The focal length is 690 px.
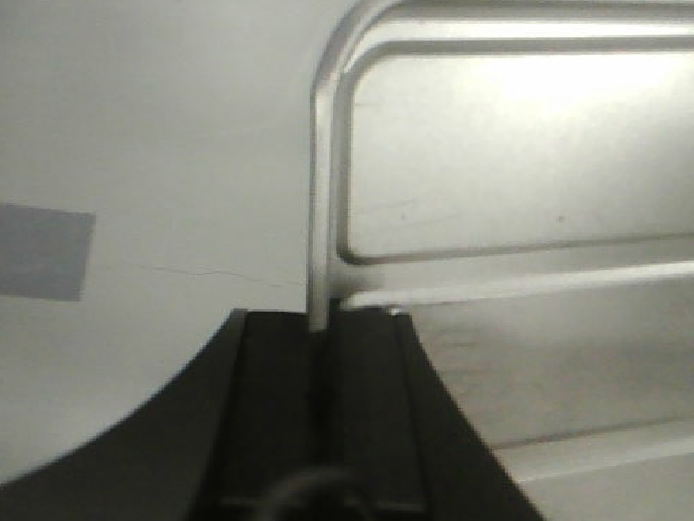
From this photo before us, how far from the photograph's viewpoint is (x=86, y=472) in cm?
6.8

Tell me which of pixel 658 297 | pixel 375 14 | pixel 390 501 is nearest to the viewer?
pixel 390 501

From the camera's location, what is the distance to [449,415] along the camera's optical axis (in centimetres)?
9.1

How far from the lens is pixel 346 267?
0.13m

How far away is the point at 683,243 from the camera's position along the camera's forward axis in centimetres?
17.3

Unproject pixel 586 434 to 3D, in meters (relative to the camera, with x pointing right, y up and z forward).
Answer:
(0.057, -0.041, 0.175)

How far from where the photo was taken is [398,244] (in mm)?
141

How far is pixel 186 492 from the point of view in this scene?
0.212ft

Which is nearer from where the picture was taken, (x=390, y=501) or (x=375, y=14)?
(x=390, y=501)

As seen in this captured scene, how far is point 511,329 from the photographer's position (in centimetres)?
16.3

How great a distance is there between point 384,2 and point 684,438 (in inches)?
5.29

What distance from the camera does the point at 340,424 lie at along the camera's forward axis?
8.7 cm

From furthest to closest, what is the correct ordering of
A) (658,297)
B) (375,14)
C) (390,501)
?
(658,297)
(375,14)
(390,501)

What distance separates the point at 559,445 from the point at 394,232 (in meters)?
0.07

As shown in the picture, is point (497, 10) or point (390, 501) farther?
point (497, 10)

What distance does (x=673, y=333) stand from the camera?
182mm

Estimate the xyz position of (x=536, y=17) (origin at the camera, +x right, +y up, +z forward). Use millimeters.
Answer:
(39, 50, 142)

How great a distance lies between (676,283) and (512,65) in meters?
0.07

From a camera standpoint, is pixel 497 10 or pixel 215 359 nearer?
pixel 215 359

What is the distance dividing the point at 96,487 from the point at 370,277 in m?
0.08

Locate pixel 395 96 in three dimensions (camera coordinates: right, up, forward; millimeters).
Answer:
(10, 33, 139)

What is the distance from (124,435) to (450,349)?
0.09 meters
